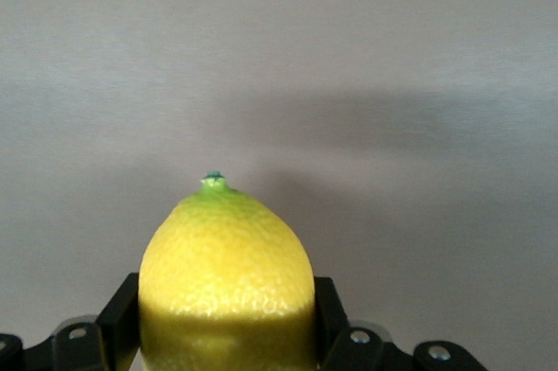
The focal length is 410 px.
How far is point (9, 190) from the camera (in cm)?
22.2
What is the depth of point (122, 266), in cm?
22.7
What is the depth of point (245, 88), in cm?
21.4
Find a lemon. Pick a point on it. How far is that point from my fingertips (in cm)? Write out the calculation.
Where the fingertips would meet: pixel (230, 306), depth ≈ 16.4 cm
Lemon: pixel (227, 276), depth ≈ 12.5 cm
Ahead = object depth - fingertip depth = 12.5 - 16.4 = -3.9 cm
Right of the fingertips ≈ 0.2 cm
Down from the fingertips ≈ -2.4 cm
Straight-line distance = √(ahead² + right² + down²) = √((-3.9)² + 0.2² + (-2.4)²) = 4.6 cm
